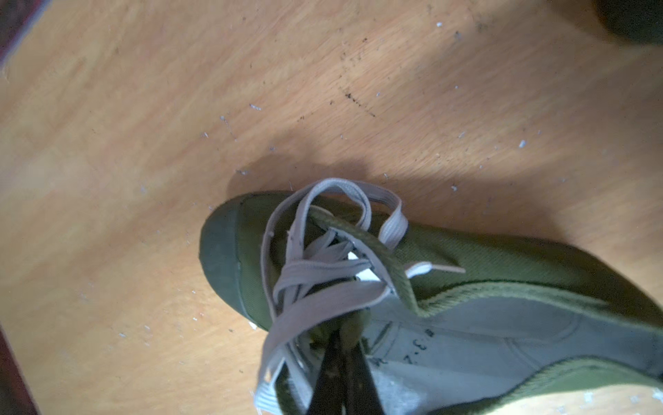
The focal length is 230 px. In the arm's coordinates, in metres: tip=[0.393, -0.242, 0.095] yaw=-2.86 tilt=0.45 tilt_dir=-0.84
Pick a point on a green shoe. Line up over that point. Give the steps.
Green shoe: pixel (507, 290)
Going straight down, the gripper lands at: (359, 272)
Gap right in the image ≈ 0.078 m
Gap up in the image ≈ 0.012 m (measured parallel to the ground, though from here the point appears below the landing spot)
Image right, in the arm's axes = (cos(yaw), sin(yaw)) = (cos(-2.86), sin(-2.86)) = (-0.961, -0.278)
Image up, in the arm's axes = (-sin(yaw), cos(yaw)) = (0.278, -0.961)
Move = gap right × image right + gap up × image up = 0.078 × (-0.961, -0.278) + 0.012 × (0.278, -0.961) = (-0.072, -0.033) m
Goal = tip + move = (0.393, -0.242) + (-0.072, -0.033) = (0.321, -0.275) m
Length of the move = √((-0.072)² + (-0.033)²) = 0.079 m
Lined up before moving (within 0.02 m)? 0.079 ≥ 0.02, so no
